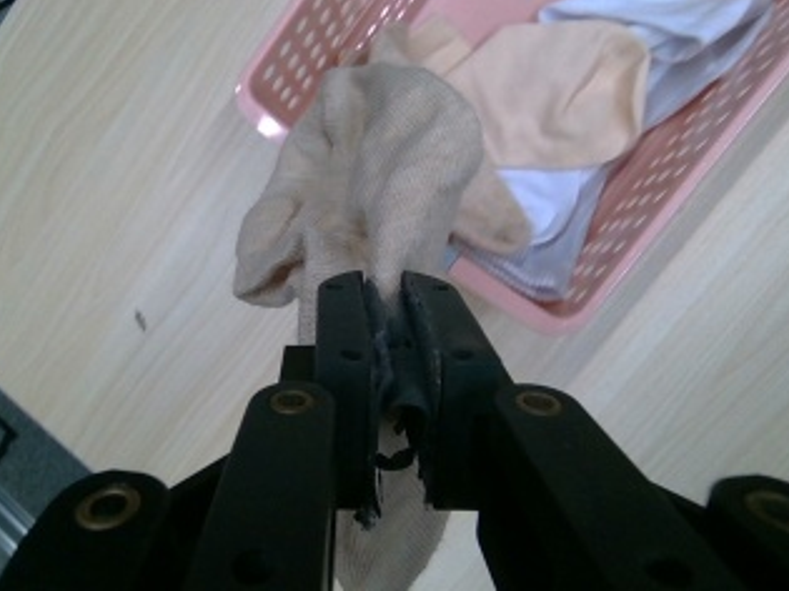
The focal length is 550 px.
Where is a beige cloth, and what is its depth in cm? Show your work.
Position in the image: (552, 81)
Edges: (508, 26), (508, 166)
Size in the image = 166 − 26 = 140 px
Actual size ≈ 8.0 cm
Depth = focal length × actual size / size in the image = 550 × 8.0 / 140 = 31.4 cm
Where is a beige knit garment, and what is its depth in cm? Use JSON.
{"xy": [359, 209], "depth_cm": 12.8}
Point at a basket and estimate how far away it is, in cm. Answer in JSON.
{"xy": [329, 21], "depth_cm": 30.9}
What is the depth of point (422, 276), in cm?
11.8
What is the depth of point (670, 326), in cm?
32.6
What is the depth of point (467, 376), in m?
0.080
